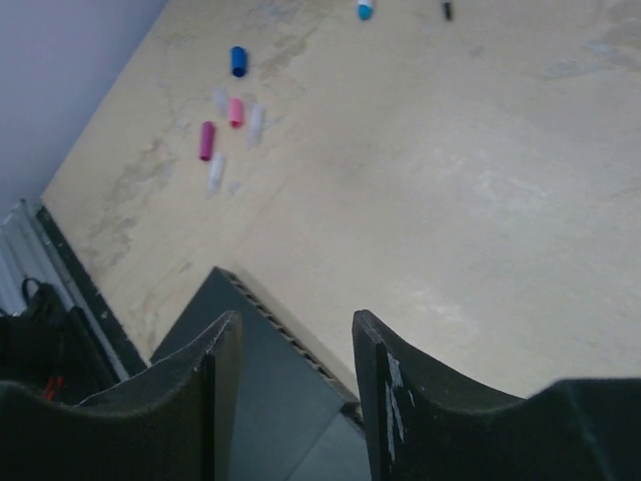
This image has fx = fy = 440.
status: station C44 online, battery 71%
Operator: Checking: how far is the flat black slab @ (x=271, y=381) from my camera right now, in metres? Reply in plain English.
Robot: From the lens, the flat black slab @ (x=271, y=381) is about 0.294 m away.
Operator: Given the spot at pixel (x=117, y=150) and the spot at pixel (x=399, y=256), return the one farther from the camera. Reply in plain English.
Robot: Of the spot at pixel (x=117, y=150) and the spot at pixel (x=399, y=256), the one sitting further away is the spot at pixel (x=117, y=150).
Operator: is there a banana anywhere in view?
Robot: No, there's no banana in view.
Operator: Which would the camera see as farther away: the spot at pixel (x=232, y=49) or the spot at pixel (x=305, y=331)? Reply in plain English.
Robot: As for the spot at pixel (x=232, y=49) and the spot at pixel (x=305, y=331), the farther away is the spot at pixel (x=232, y=49).
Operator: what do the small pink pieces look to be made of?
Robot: Probably plastic
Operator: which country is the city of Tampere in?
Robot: Tampere is in Finland.
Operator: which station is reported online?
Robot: Station C44 is reported online.
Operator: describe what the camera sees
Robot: Two dark gripper fingers are over a flat dark object on a beige, blotchy surface, with small colored cylindrical pieces scattered farther away.
